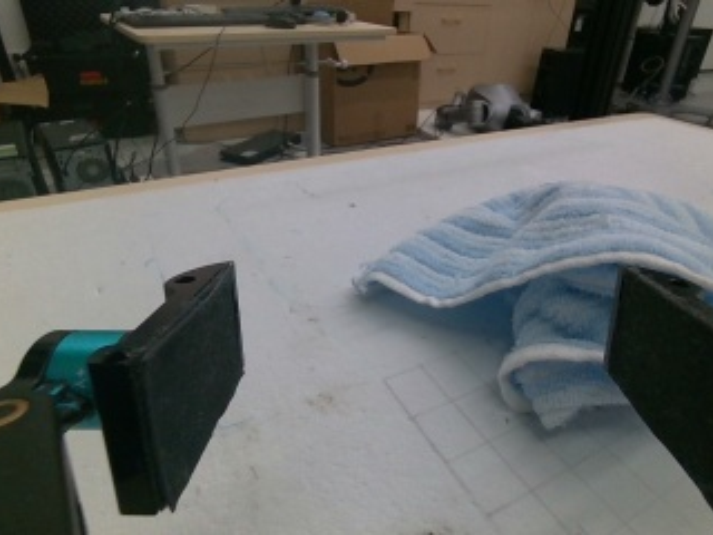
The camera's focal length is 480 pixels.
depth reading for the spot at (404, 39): 2.27 m
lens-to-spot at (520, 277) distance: 0.19 m
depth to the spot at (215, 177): 0.42 m
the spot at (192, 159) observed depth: 2.22 m
